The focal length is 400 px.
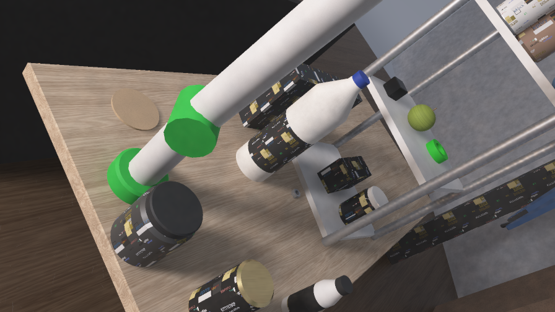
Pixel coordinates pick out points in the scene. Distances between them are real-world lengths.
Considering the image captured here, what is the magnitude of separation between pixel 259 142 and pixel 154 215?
0.344 metres

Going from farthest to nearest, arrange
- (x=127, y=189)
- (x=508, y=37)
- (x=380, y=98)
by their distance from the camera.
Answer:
1. (x=380, y=98)
2. (x=508, y=37)
3. (x=127, y=189)

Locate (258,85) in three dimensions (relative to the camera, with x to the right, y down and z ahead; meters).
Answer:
(-0.022, -0.082, 0.471)

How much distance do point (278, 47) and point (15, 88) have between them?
32.41 inches

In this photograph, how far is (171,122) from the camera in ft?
1.647

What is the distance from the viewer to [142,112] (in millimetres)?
726

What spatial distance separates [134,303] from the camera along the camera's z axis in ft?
1.771

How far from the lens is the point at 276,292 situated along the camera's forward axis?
2.393 ft

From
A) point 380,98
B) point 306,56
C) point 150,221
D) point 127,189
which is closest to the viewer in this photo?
point 306,56

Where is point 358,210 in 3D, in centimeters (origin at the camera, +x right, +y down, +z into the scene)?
(19.3, 12.8, 95.2)

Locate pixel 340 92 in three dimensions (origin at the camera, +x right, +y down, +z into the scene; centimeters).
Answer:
(11.1, -11.3, 71.4)

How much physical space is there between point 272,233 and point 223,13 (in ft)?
2.136

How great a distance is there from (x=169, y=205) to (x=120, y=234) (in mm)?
83

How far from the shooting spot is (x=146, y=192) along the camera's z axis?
532 millimetres

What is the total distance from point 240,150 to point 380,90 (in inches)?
13.13

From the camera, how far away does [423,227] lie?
243.5cm

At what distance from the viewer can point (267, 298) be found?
0.541 metres

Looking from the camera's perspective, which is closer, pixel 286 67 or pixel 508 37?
pixel 286 67

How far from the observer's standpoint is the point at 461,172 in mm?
725

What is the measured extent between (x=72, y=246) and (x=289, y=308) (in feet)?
2.818

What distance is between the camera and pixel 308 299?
68.0cm

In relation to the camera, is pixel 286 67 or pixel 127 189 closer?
pixel 286 67

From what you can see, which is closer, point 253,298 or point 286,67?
point 286,67
